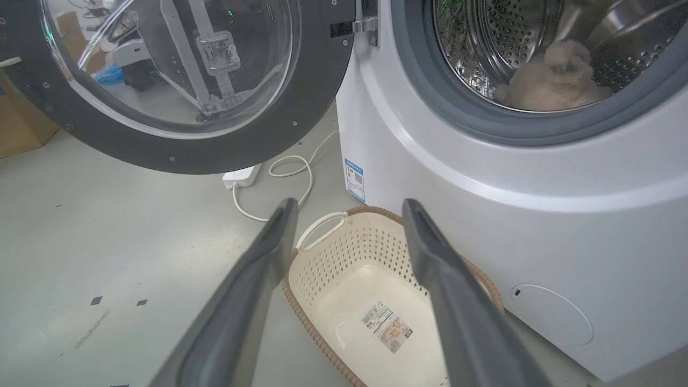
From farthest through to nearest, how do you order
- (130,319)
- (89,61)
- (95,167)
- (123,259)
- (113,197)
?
(95,167) > (113,197) > (123,259) > (130,319) > (89,61)

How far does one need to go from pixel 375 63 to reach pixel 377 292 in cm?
43.8

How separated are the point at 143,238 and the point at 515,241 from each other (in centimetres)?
87.5

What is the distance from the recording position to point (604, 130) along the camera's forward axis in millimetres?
254

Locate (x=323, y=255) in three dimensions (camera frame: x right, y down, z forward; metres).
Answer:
(-0.036, 0.121, 0.504)

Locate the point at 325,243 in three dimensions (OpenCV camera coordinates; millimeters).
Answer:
(-30, 97, 496)

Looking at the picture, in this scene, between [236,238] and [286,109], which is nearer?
[286,109]

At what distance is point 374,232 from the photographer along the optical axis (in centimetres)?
53.5

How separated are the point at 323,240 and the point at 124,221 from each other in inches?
27.20

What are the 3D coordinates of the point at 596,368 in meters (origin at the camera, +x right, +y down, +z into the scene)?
(0.378, 0.263, 0.362)

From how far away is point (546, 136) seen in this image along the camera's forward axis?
0.985ft

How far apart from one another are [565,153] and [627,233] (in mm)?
103

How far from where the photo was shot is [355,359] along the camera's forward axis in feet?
1.47

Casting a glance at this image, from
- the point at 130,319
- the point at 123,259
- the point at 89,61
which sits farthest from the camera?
the point at 123,259

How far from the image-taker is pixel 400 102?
454 millimetres

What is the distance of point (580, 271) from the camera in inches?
12.63

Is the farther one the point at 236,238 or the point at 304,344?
the point at 236,238

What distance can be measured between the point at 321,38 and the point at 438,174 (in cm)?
28.1

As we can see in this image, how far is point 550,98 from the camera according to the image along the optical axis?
0.40 m

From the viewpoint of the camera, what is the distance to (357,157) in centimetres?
61.3

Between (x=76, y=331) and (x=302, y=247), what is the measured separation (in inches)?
21.23

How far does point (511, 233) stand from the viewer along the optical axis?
0.38 meters

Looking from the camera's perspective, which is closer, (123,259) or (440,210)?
(440,210)
